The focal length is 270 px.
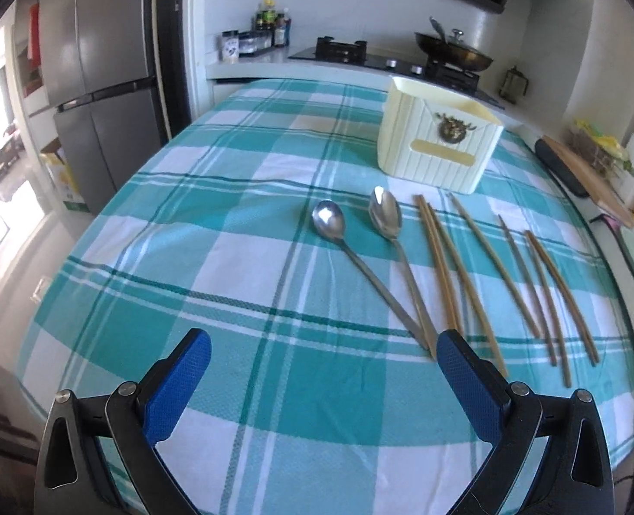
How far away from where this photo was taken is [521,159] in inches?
19.76

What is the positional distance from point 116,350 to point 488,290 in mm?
366

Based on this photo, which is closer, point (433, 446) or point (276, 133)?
point (433, 446)

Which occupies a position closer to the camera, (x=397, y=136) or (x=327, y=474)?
(x=327, y=474)

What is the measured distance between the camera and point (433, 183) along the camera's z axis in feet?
1.157

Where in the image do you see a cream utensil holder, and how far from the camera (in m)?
(438, 141), 0.302 m

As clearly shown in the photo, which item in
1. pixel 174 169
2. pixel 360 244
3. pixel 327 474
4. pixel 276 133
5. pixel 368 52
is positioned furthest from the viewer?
pixel 368 52

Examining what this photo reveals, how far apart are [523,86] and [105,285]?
4.931 feet

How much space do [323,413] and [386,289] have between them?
4.89 inches

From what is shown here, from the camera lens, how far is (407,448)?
14.8cm

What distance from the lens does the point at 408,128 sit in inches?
11.84

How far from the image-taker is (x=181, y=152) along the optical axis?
373 mm

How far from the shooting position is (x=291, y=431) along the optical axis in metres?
0.156

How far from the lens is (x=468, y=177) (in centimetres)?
33.1

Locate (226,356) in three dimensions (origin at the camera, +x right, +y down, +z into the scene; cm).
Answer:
(-7.0, 7.6, 18.8)

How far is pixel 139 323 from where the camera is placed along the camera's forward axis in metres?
0.193

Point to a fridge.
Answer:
(100, 76)

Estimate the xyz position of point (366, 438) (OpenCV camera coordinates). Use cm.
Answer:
(3.4, 12.7, 15.4)

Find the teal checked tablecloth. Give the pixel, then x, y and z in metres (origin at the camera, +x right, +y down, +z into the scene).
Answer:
(221,272), at (-0.088, 0.014, 0.237)

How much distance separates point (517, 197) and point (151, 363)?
1.870 ft
